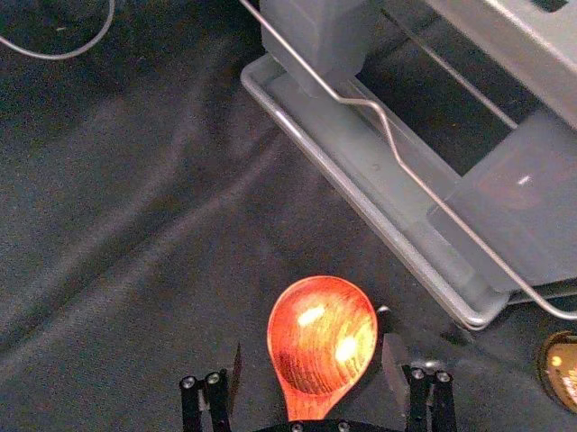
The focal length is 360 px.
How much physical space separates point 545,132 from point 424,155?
0.13 meters

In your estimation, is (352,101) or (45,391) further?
(45,391)

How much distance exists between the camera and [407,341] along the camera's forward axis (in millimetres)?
218

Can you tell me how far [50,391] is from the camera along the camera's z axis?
0.21 m

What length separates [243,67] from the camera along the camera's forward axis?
11.06 inches

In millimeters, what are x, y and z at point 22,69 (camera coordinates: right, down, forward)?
(-207, -116, 275)

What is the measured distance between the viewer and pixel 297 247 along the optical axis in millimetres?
233

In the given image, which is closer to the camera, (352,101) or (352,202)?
(352,101)

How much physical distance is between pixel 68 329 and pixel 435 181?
0.828 feet

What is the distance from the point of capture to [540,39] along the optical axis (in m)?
0.09

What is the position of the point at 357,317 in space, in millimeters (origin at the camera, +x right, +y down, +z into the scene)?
(40, 57, 201)

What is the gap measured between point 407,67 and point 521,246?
192 mm

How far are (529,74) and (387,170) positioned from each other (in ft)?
0.47

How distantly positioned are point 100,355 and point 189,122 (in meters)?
0.17

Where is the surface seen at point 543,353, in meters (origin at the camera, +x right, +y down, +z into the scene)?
(0.154, 0.083, 0.213)

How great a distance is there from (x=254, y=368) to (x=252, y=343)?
15 mm

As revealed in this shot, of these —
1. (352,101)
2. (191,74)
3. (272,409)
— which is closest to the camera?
(352,101)

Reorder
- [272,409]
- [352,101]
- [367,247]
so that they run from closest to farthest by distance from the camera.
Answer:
[352,101]
[272,409]
[367,247]

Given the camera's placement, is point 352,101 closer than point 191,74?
Yes

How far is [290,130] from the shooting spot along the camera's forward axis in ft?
0.82

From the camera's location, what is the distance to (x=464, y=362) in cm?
21.4

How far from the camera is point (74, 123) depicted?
0.859 ft

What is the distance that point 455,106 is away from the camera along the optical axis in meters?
0.28
